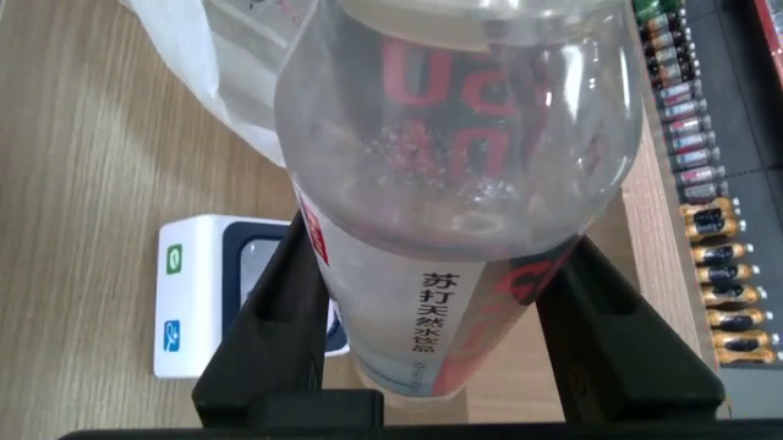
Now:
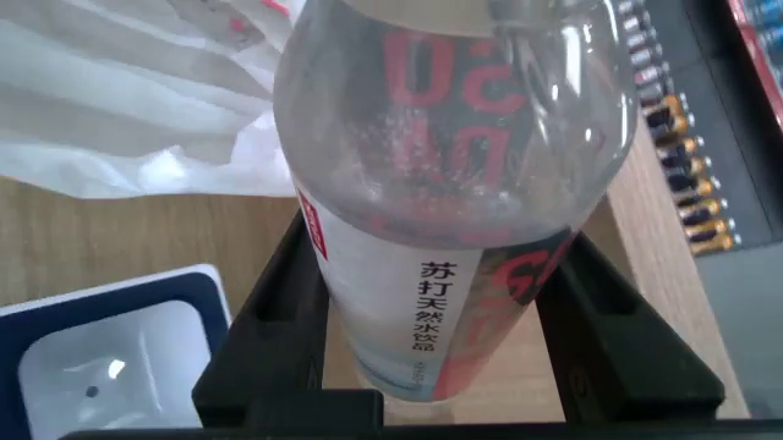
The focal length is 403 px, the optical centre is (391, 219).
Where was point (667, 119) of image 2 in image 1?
[718, 220]
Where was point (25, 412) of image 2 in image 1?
[239, 283]
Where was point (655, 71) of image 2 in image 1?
[711, 172]
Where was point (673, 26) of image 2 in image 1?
[735, 133]
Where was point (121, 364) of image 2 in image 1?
hidden
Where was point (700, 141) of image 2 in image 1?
[751, 248]
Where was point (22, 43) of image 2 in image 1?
[252, 68]
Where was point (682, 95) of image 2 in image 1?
[737, 200]
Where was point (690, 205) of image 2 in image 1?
[733, 310]
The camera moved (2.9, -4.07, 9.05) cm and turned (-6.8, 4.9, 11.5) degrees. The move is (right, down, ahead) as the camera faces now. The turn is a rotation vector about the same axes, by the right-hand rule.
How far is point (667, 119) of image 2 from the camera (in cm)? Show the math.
In image 1: (718, 220)
Lens distortion: small
Without the rotation = (718, 220) rotated by (6.8, -4.9, -11.5) degrees = (659, 115)
Disparity in x = 659 - 667 = -8 px, too small to triangulate
Depth: about 158.7 cm
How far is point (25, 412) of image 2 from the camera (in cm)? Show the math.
In image 1: (239, 283)
Lens distortion: small
Without the rotation = (239, 283) rotated by (6.8, -4.9, -11.5) degrees = (213, 269)
Disparity in x = 213 - 25 = 188 px
Pixels from centre = 213 - 391 = -178 px
Depth = (focal length * move right - pixels from centre * move ahead) / disparity = (403 * 2.9 - (-178) * 9.05) / 188 = (1168.7 - (-1610.9)) / 188 = 2779.6 / 188 = 14.8 cm
